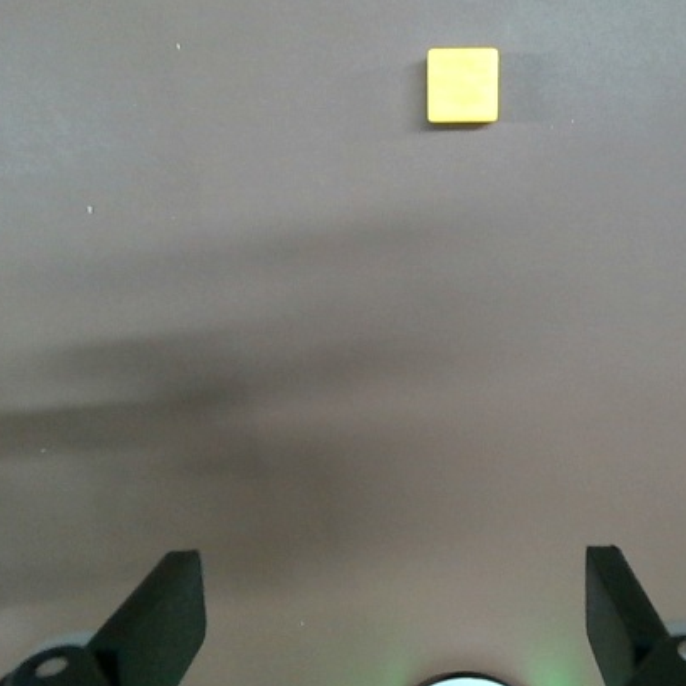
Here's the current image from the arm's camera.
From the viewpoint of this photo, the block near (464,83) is 0.460 m away.
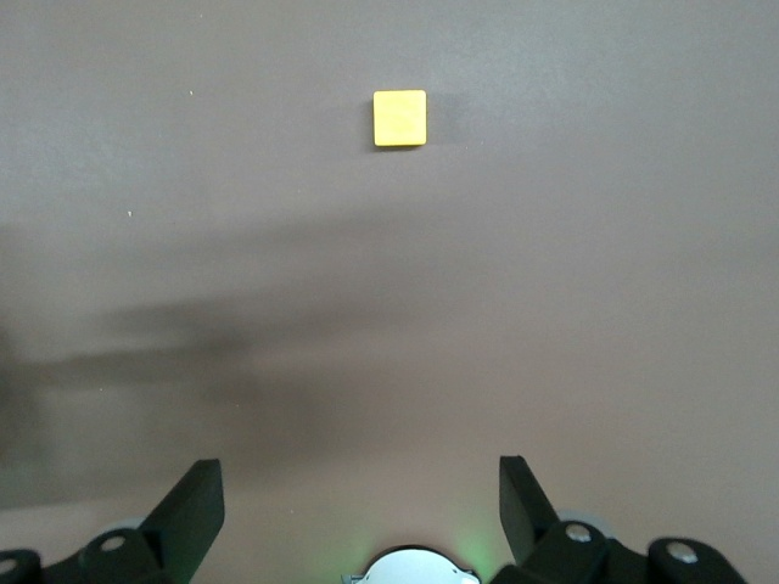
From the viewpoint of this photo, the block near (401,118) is 0.452 m away.
